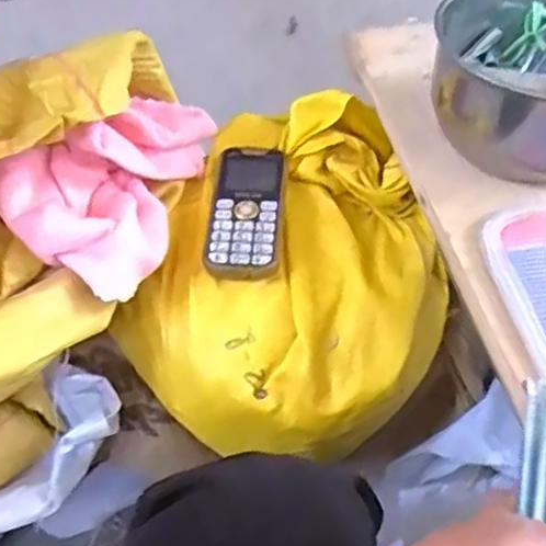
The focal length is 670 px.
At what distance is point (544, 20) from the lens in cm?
53.0

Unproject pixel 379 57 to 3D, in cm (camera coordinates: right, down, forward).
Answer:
(9.8, -19.7, 60.1)

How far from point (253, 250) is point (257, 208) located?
42 mm

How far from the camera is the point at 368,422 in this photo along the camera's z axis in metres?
0.519

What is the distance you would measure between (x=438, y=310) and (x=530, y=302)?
0.125m

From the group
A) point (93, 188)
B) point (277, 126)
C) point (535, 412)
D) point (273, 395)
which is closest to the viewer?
point (535, 412)

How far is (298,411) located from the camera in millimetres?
495

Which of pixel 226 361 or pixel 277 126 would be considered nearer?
pixel 226 361

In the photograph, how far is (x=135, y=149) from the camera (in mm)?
529

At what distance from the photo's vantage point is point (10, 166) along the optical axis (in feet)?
1.679

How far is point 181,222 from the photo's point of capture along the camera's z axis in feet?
1.853

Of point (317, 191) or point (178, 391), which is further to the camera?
point (317, 191)

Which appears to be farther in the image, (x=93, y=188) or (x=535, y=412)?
(x=93, y=188)

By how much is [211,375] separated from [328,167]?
210 millimetres

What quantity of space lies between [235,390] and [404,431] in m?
0.191

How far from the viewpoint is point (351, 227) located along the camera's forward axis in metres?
0.567

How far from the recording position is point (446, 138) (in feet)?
1.724

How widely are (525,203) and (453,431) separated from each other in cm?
20.8

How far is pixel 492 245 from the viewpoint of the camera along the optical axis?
0.441 meters

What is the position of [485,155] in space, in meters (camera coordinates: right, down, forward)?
(0.164, -0.091, 0.501)

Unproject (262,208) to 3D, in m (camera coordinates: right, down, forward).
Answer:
(-0.008, -0.052, 0.537)

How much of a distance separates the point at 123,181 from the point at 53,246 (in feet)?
0.310

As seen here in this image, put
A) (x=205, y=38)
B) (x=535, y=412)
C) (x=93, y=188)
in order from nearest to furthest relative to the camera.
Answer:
(x=535, y=412) → (x=93, y=188) → (x=205, y=38)
